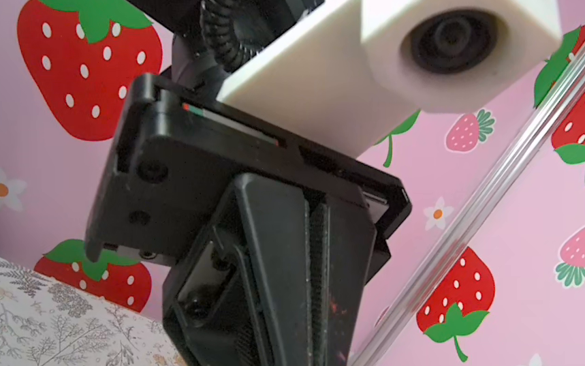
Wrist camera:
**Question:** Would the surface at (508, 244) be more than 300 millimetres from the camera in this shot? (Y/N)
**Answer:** Y

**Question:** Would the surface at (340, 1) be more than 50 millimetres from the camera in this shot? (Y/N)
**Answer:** Y

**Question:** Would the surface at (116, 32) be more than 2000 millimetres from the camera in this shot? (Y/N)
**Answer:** N

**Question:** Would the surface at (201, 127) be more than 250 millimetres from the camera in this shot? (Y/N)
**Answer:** N

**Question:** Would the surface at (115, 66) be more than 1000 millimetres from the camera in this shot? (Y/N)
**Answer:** N

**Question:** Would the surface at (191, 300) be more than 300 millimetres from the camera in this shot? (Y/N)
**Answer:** N

